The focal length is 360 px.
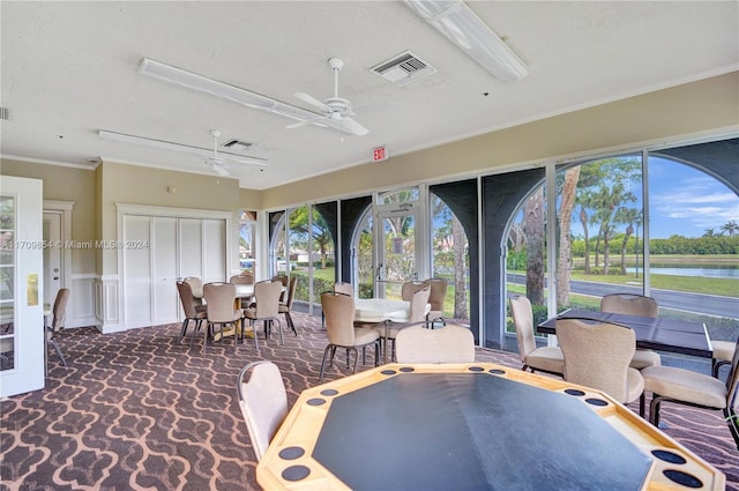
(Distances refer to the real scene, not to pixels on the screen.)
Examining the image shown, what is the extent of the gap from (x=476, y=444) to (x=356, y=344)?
2728 millimetres

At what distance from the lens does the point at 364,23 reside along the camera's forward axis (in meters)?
2.71

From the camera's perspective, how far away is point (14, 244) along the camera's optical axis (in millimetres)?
3662

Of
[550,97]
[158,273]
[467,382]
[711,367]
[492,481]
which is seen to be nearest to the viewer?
[492,481]

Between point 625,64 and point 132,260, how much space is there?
26.0 feet

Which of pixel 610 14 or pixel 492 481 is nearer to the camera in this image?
pixel 492 481

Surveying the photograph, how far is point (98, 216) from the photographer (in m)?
6.80

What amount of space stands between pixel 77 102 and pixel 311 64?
2.93 meters

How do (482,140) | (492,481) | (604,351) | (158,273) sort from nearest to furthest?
1. (492,481)
2. (604,351)
3. (482,140)
4. (158,273)

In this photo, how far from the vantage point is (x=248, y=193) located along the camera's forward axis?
9.63m

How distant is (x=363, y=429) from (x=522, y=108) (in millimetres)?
4281

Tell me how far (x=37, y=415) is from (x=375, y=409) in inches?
139

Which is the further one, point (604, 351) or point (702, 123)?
point (702, 123)

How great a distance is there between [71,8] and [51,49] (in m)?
0.76

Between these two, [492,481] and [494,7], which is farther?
[494,7]

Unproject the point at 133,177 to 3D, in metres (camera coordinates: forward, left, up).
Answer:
(6.91, 4.51, 1.30)

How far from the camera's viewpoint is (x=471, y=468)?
1119 millimetres

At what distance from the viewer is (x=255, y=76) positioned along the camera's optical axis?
3545mm

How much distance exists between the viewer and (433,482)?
1.06 metres

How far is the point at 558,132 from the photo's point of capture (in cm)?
452

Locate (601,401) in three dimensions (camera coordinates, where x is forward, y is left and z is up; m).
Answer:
(1.62, -1.04, -0.70)

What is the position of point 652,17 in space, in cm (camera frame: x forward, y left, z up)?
(272, -213, 171)

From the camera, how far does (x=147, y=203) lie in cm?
704
